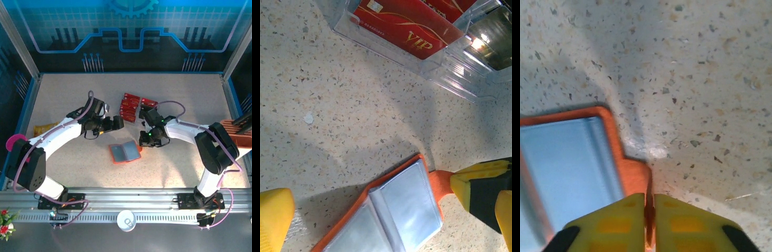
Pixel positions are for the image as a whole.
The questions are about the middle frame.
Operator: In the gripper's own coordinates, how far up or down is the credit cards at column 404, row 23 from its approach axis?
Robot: Up by 7.2 cm
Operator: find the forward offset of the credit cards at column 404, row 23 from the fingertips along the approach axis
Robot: 12.5 cm
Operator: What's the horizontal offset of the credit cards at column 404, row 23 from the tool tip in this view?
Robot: Right by 0.7 cm
